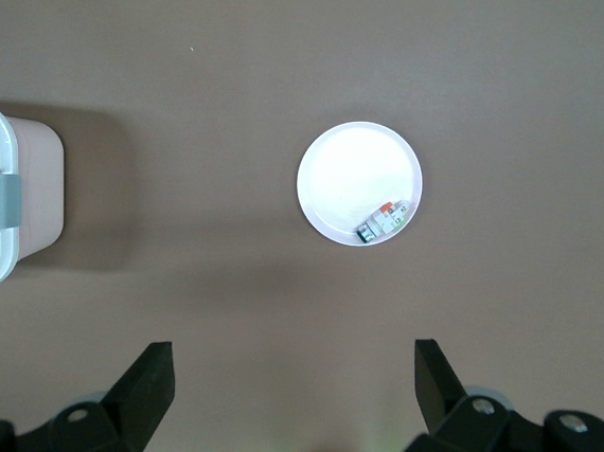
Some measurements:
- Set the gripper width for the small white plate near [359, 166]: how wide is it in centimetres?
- 18.6 cm
